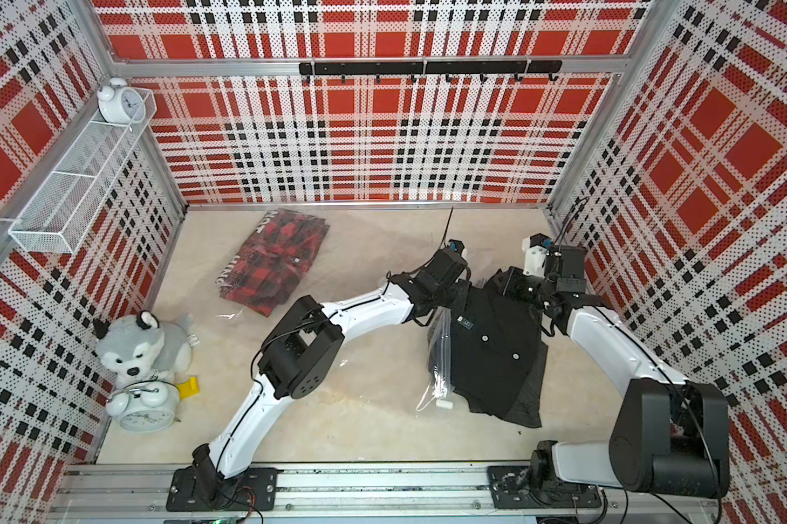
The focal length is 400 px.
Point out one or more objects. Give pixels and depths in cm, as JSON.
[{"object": "red black plaid shirt", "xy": [262, 271], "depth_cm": 103.9}, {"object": "white wire mesh shelf", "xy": [91, 177], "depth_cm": 71.0}, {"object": "black hook rail", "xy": [519, 69], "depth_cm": 90.4}, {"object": "yellow small block", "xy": [191, 388], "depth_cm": 85.5}, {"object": "white alarm clock on shelf", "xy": [119, 102], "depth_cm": 81.3}, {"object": "grey husky plush toy", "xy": [139, 347], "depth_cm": 74.3}]
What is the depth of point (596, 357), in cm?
55.8
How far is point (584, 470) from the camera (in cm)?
57.2
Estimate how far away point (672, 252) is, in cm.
82.5
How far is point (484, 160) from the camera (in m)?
1.183
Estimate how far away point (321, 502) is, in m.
0.741
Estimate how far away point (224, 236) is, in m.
1.179
